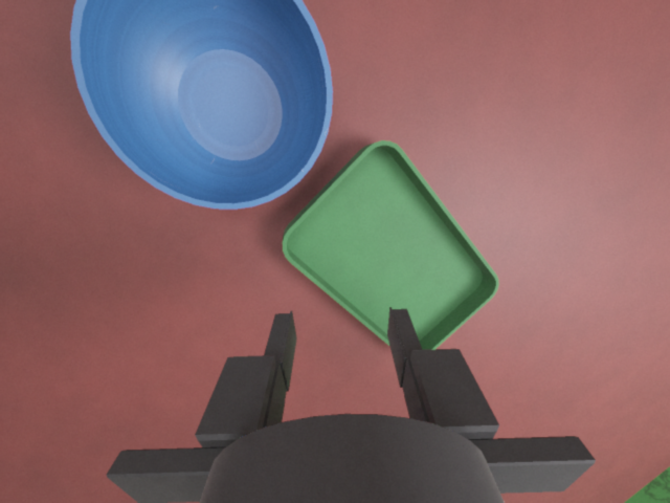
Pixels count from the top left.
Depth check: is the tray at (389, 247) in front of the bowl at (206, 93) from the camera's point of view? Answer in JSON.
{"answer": false}
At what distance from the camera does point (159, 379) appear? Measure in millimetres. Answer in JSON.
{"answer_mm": 204}
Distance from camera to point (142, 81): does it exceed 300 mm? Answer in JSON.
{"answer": false}
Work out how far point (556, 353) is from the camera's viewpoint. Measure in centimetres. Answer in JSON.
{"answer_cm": 28.7}
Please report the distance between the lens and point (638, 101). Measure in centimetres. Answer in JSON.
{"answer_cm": 20.6}
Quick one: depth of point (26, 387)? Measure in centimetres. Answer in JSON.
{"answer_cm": 18.6}
